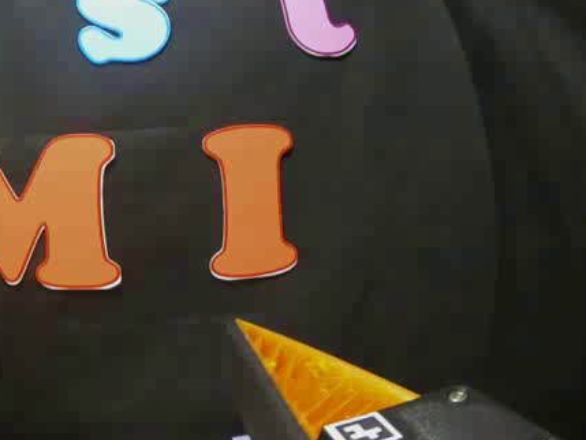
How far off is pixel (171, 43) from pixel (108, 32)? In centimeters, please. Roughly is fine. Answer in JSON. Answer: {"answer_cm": 15}
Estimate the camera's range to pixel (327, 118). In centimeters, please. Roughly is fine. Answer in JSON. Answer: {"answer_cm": 100}
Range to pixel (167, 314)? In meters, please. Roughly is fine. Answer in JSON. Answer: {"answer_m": 0.83}
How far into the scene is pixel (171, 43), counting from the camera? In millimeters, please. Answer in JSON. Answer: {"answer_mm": 908}
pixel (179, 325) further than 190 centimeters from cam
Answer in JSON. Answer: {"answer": false}
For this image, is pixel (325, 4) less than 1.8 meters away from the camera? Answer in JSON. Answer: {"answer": true}
